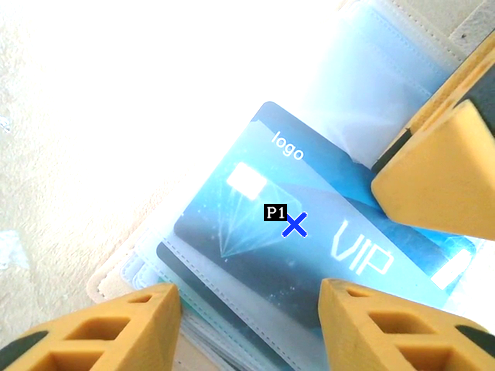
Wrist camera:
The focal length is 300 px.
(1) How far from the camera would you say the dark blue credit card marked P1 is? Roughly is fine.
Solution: approximately 10 centimeters
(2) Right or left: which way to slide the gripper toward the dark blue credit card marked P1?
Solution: right
